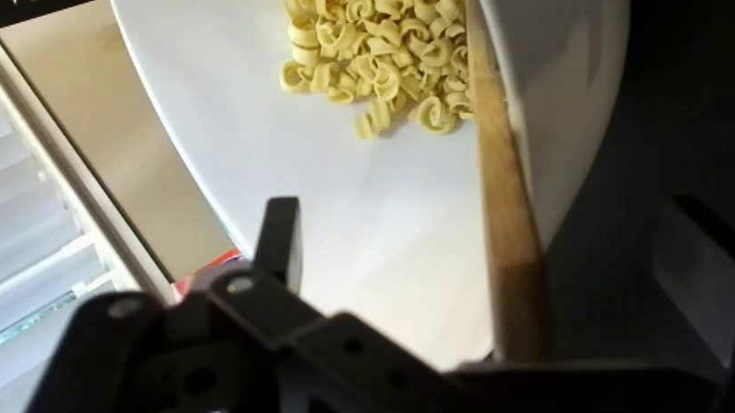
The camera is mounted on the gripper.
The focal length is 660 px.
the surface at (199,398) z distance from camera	4.6 in.
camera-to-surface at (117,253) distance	42.7 in.
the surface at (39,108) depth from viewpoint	47.9 in.
